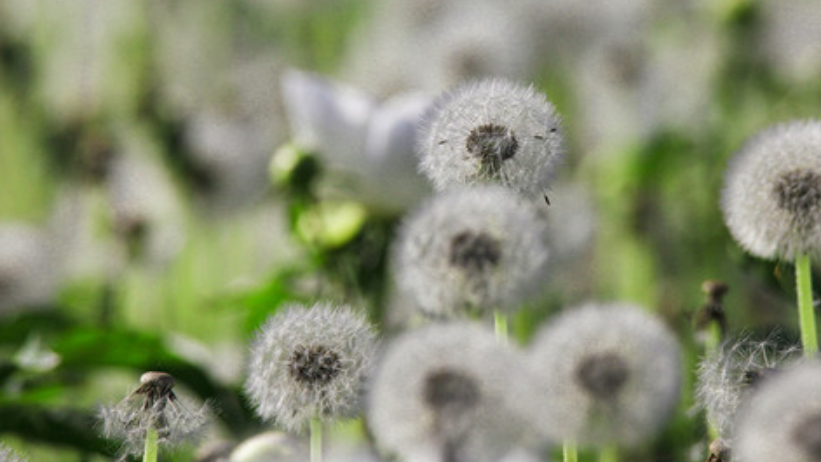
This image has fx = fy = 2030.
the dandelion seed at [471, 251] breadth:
4.0 centimeters.
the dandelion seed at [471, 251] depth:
53.9 centimeters.
